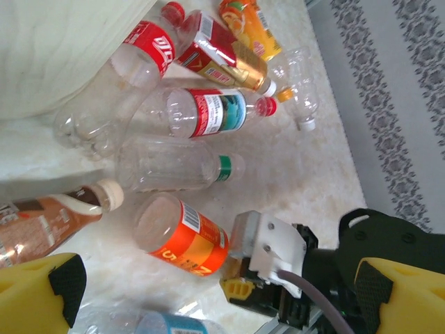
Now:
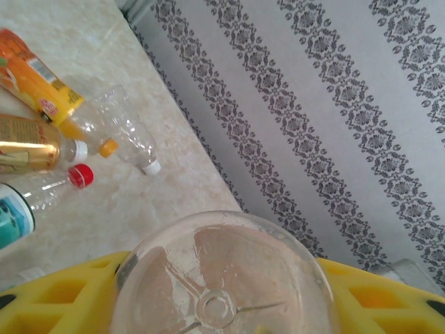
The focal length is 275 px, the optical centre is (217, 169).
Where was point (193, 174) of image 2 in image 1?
[332, 147]
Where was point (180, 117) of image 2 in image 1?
[331, 97]
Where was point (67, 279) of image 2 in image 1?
on the gripper
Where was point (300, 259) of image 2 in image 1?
moved
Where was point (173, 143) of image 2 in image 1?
[322, 115]
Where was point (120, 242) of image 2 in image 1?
[275, 172]
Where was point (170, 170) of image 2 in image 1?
[316, 135]
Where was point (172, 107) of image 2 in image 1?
[326, 86]
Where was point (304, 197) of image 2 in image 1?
[439, 205]
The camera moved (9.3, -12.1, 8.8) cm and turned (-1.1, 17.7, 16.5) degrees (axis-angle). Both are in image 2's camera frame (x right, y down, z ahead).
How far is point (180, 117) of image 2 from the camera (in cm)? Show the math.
Same point in image 1: (331, 97)
Lens distortion: small
With the camera's turn undone = (331, 97) rotated by (1.1, -17.7, -16.5) degrees = (218, 80)
Disparity in x = 218 - 180 = 38 px
Pixels from centre = 218 - 217 = 1 px
Depth = (focal length × move right - pixels from centre × move ahead) / disparity = (275 × 9.3 - 1 × 8.8) / 38 = (2557.5 - 8.8) / 38 = 2548.7 / 38 = 67.1 cm
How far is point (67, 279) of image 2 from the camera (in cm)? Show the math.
Same point in image 1: it moves with the camera, so can't triangulate
Depth by eye ≈ 7.2 cm
